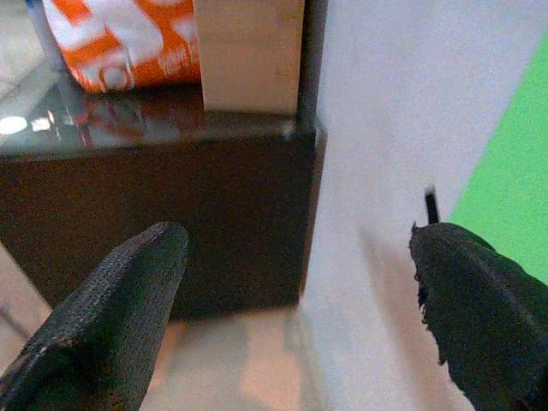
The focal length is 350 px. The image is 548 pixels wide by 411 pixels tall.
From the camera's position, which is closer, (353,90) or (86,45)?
(353,90)

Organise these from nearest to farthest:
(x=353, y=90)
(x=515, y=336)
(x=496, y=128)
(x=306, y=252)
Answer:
(x=515, y=336) → (x=496, y=128) → (x=353, y=90) → (x=306, y=252)

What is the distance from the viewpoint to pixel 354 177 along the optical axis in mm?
479

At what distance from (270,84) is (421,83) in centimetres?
31.3

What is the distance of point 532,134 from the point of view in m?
0.209

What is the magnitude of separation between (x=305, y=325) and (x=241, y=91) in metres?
0.603

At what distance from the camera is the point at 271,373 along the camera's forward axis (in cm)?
82.5

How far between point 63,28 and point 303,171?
49.1cm

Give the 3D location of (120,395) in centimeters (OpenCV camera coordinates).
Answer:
(-2.9, 3.6, 6.5)

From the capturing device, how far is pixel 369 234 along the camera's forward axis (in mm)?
449

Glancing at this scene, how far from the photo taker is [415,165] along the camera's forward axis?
0.329 metres

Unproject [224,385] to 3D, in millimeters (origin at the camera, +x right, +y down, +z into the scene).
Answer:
(-120, 432, 812)

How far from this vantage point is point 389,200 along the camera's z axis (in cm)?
38.8

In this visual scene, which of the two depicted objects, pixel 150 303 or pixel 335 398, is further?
pixel 335 398

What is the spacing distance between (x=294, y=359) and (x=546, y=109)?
788mm

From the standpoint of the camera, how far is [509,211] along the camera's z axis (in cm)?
23.1

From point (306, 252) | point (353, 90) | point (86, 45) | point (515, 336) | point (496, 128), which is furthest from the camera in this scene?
point (306, 252)

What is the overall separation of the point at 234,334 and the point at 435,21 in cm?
81.6

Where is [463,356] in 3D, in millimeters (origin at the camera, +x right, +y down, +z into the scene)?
(43, 35, 78)

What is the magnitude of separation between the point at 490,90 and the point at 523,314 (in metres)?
0.224

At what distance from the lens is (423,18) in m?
0.293

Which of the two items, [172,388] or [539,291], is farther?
[172,388]

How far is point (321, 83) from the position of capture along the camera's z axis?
1.832 ft
